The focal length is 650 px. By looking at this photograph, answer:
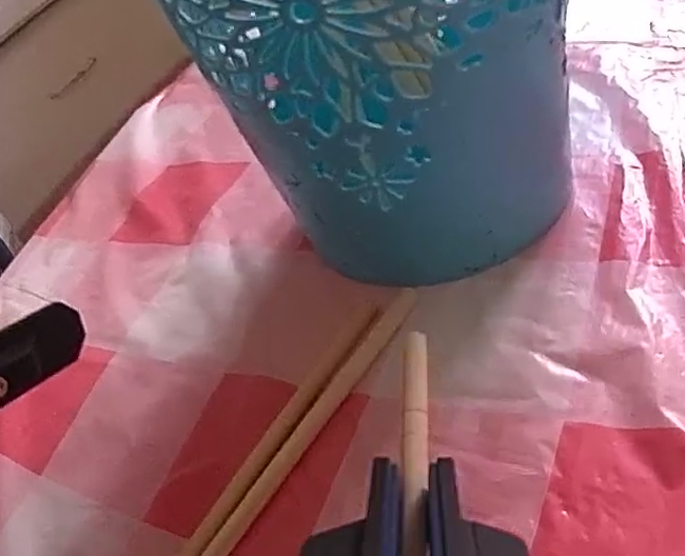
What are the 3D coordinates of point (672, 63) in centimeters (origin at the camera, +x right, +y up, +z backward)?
(14.0, 9.6, -24.3)

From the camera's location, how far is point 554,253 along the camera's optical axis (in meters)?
0.19

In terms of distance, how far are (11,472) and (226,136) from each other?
7.59 inches

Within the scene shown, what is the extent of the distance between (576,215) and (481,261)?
3.8 cm

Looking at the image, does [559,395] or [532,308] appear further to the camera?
[532,308]

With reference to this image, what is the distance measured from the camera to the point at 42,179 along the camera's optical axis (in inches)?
48.31

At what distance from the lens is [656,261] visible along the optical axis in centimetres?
17.6

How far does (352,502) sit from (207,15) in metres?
0.13

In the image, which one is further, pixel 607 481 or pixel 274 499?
pixel 274 499

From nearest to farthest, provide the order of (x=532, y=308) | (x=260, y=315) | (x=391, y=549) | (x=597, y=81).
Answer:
1. (x=391, y=549)
2. (x=532, y=308)
3. (x=260, y=315)
4. (x=597, y=81)

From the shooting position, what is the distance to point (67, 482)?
196 millimetres

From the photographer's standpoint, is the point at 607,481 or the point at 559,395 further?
the point at 559,395

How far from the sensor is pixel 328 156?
17.2 centimetres

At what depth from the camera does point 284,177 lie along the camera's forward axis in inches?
7.54

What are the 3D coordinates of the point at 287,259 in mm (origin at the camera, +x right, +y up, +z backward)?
(-20, 7, -237)

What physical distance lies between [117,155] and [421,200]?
232mm

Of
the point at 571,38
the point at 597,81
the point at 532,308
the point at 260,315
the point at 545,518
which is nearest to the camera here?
the point at 545,518

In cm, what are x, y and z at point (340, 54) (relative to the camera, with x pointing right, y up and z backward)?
(-0.1, 5.2, -14.4)

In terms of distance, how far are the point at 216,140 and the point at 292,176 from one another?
152mm

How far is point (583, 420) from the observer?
150mm

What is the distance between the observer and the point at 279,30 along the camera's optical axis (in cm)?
14.2

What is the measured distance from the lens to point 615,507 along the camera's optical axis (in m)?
0.13

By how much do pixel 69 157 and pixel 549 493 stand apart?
1.34 m
